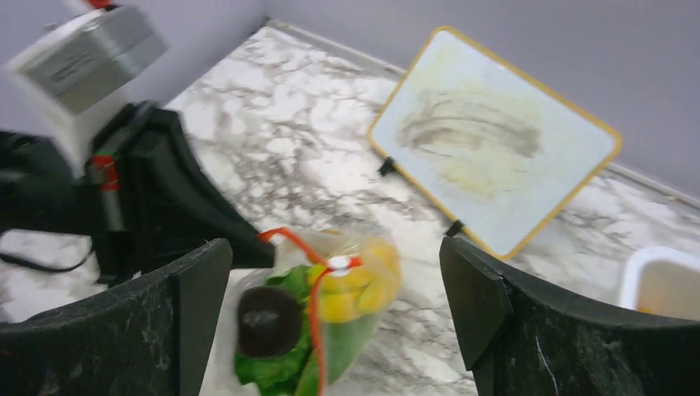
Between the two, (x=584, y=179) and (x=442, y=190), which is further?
(x=442, y=190)

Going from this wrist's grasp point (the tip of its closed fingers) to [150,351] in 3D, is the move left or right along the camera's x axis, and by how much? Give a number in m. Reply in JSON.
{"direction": "left", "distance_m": 0.044}

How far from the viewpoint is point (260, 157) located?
2.066ft

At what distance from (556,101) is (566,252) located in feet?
0.729

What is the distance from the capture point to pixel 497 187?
1.601 ft

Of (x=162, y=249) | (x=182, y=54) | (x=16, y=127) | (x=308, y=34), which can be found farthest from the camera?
(x=308, y=34)

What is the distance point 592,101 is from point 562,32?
0.398ft

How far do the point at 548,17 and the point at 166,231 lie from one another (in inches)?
21.80

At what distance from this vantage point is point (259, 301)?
297 mm

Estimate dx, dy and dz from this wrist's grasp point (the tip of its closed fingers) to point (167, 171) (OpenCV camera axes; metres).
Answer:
(-0.093, -0.034, 0.042)

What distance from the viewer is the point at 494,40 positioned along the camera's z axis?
22.47 inches

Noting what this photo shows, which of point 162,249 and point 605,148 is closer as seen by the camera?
point 162,249

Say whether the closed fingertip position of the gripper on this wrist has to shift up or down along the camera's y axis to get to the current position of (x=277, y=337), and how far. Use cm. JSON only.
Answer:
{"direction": "down", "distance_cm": 9.6}

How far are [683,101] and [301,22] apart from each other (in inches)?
27.77

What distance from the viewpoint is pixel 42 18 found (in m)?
0.516

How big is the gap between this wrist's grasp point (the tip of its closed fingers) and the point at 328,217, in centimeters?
41.6

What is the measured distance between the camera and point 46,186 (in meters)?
0.186

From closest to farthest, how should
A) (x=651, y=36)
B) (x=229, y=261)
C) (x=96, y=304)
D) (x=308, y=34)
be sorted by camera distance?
(x=96, y=304), (x=229, y=261), (x=651, y=36), (x=308, y=34)

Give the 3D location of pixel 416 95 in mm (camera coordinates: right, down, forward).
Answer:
(99, -163, 552)

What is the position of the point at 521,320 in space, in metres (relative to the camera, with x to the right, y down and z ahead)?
(0.039, 0.028, 0.082)

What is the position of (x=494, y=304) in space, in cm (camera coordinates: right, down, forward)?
(3.8, 2.8, 9.6)

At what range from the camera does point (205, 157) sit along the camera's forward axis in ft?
2.083

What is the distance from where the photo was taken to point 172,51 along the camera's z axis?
70.9 centimetres

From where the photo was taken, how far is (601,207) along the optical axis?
0.553 metres

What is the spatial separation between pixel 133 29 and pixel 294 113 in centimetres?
53.5

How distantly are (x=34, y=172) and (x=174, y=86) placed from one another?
0.640m

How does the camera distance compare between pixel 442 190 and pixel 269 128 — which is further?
pixel 269 128
